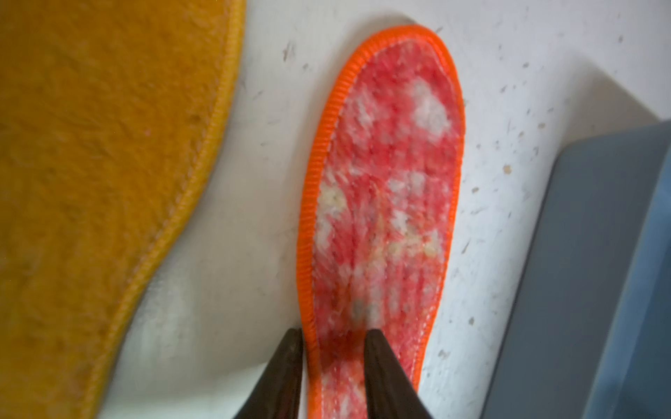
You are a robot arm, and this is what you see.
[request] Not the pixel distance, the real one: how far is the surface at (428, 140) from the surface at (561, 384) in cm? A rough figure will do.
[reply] 13 cm
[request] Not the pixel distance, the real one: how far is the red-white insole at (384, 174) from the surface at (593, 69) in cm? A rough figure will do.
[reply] 15 cm
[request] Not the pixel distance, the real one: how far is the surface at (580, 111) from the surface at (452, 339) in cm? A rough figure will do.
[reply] 14 cm
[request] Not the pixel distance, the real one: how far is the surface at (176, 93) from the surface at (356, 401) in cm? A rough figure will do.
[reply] 13 cm
